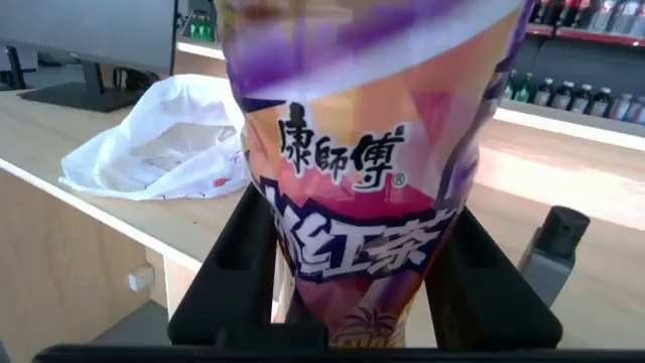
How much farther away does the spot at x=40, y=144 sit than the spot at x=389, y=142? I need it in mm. 557 mm
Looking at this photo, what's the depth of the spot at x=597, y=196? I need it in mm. 575 mm
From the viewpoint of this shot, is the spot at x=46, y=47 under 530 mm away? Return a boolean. False
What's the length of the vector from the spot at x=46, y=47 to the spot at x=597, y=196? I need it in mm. 1279 mm
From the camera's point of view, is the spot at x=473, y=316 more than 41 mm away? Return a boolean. True
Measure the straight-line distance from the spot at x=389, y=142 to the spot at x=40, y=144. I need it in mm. 779 mm
